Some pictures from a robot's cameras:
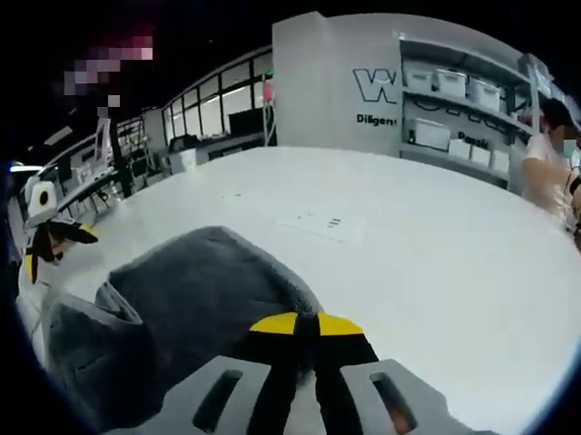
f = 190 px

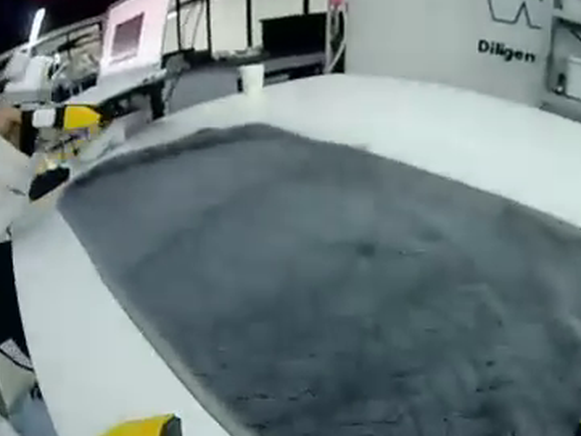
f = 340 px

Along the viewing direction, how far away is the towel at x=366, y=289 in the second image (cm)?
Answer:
21.5 centimeters
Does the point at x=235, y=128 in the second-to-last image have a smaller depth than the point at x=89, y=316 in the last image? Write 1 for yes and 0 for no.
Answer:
0
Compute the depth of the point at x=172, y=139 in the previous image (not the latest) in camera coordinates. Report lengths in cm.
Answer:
280.1 centimeters
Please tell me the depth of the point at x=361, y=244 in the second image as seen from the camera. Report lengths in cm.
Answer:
25.7 centimeters
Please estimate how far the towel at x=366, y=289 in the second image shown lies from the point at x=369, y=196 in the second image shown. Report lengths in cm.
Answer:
13.1 centimeters
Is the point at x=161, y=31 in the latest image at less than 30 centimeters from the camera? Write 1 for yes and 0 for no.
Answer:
0
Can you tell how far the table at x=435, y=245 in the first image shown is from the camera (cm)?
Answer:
20.0 centimeters
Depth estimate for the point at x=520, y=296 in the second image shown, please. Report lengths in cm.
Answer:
18.7 centimeters
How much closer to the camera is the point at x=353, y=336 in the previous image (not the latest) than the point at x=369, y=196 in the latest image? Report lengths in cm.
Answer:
24.7 centimeters
